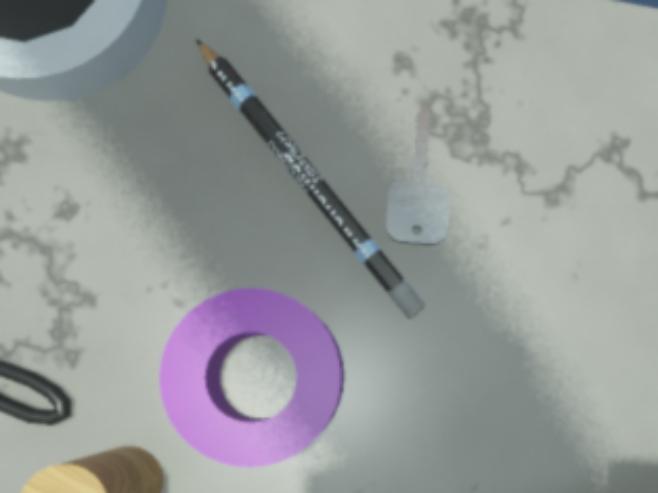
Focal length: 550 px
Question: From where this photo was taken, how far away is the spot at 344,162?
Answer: 22.9 cm

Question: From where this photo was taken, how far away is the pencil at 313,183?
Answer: 22.0 cm

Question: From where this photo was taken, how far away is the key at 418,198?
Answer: 21.9 cm

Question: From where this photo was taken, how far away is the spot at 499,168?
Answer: 22.2 cm

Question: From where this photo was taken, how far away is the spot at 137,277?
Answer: 22.8 cm

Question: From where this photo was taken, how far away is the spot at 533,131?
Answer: 22.4 cm

